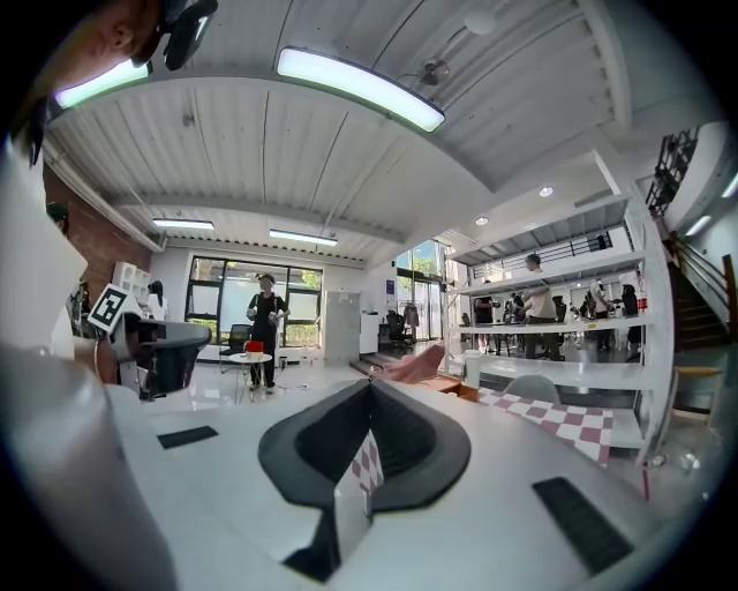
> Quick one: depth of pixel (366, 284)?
~526.2 centimetres
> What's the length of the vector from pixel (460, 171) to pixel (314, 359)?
~452.3 centimetres
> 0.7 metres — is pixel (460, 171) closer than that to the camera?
No
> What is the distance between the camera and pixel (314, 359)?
~400.6 centimetres
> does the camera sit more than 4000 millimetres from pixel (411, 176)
No
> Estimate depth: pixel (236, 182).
~181.2 centimetres
